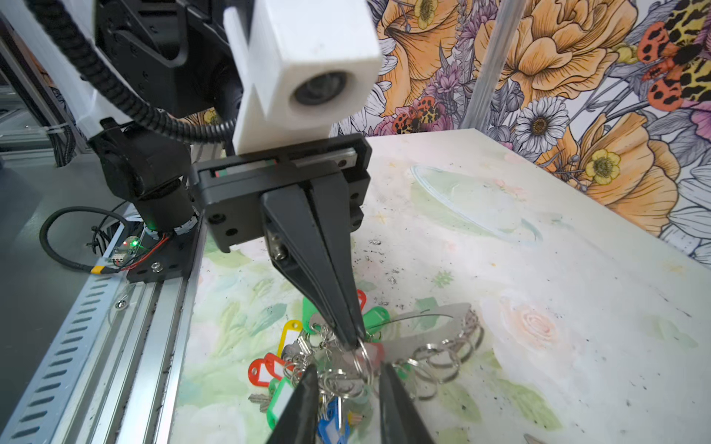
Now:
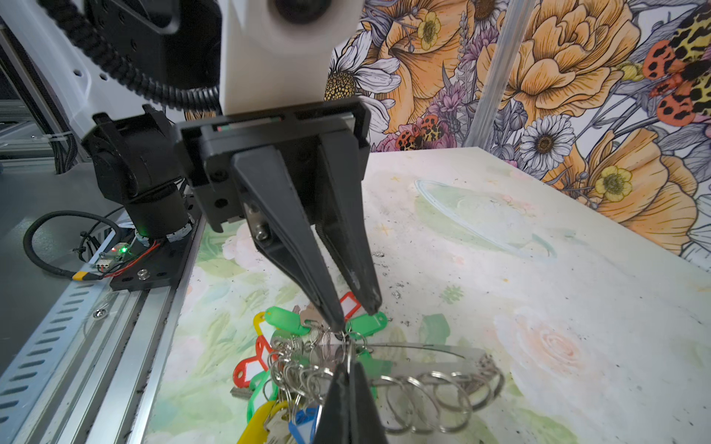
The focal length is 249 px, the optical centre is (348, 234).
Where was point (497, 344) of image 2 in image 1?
[482, 323]
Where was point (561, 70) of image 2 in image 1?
[559, 50]
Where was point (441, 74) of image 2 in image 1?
[438, 53]
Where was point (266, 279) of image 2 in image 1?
[271, 269]
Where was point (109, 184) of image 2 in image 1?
[117, 184]
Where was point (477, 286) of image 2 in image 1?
[466, 271]
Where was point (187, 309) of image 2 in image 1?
[201, 298]
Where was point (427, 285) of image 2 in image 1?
[421, 271]
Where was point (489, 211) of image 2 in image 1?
[482, 196]
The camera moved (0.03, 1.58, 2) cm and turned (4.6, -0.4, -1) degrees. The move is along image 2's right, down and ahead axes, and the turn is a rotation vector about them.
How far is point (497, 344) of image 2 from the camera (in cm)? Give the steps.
Match in image 1: (482, 323)
Lens distortion: small, but non-square pixels can throw off triangulation
Depth by eye ≈ 25.9 cm
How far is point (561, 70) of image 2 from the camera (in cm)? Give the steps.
Match in image 1: (559, 50)
Lens distortion: small, but non-square pixels can throw off triangulation
Depth by eye ≈ 55.3 cm
